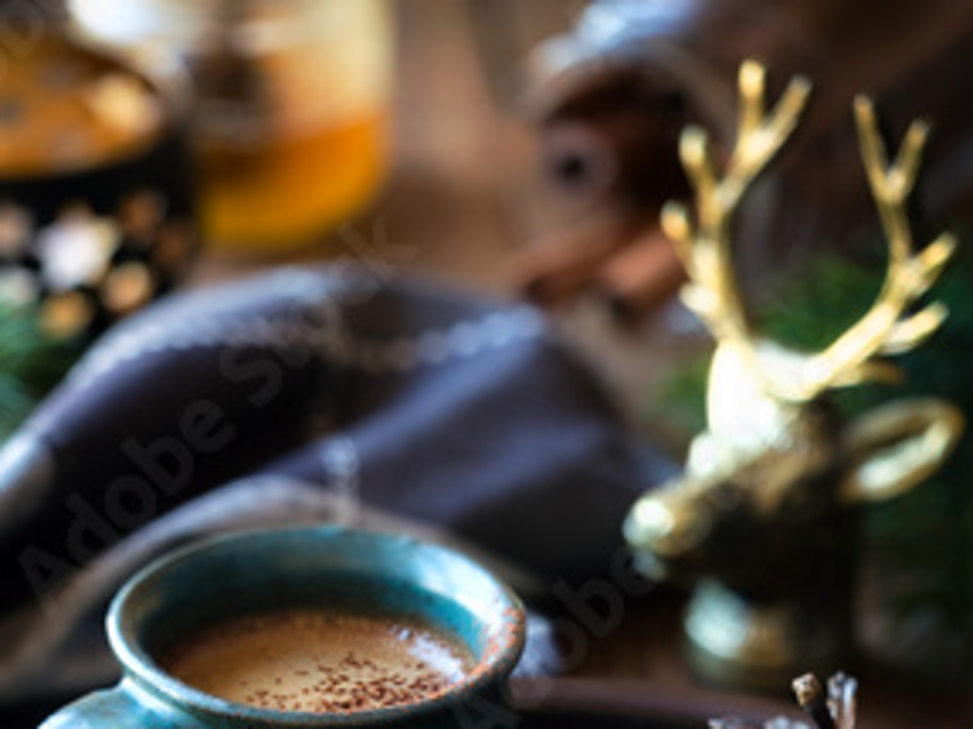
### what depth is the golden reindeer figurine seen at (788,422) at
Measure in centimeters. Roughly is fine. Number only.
83

